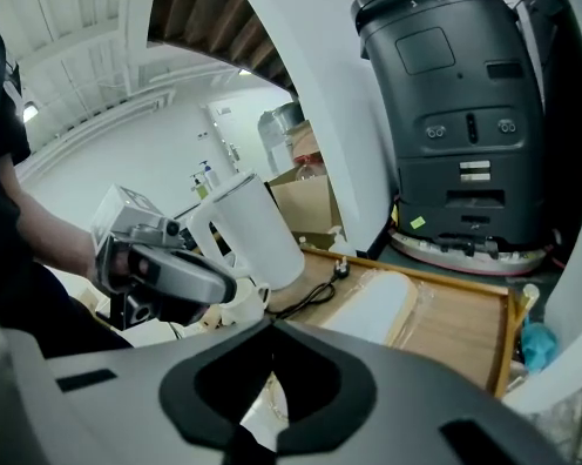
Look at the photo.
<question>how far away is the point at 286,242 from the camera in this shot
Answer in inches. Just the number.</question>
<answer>15.8</answer>
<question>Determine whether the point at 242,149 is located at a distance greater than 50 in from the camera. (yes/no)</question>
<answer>Yes</answer>
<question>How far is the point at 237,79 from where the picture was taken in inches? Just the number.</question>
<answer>112.9</answer>
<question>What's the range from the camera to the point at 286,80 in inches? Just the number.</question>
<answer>82.2</answer>
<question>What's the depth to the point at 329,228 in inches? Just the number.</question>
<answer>30.8</answer>
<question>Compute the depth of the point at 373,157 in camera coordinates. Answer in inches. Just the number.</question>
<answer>30.1</answer>
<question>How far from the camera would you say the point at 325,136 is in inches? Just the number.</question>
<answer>23.9</answer>
